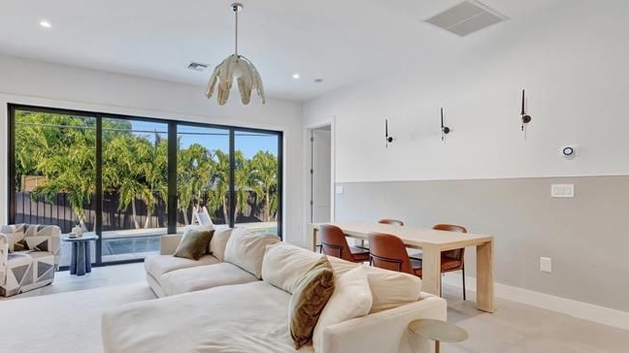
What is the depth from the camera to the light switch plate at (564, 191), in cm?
318.8
